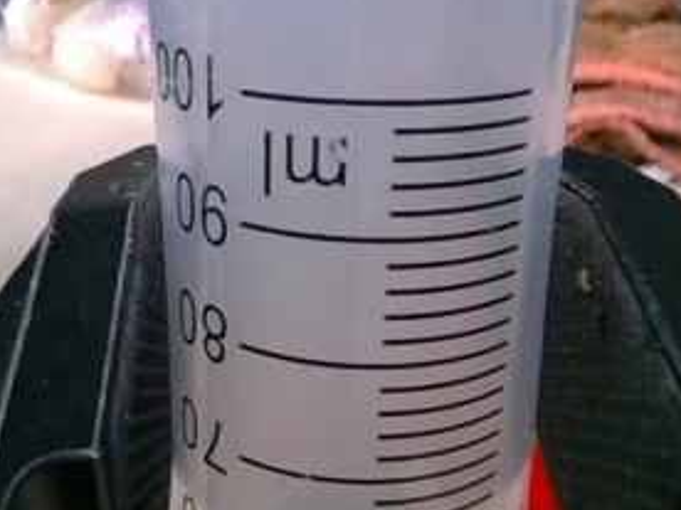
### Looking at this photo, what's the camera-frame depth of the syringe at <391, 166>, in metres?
0.07

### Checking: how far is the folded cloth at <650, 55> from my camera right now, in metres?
0.55

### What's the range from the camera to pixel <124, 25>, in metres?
0.61

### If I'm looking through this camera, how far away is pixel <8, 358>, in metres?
0.06

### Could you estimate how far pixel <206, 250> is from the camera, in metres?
0.08

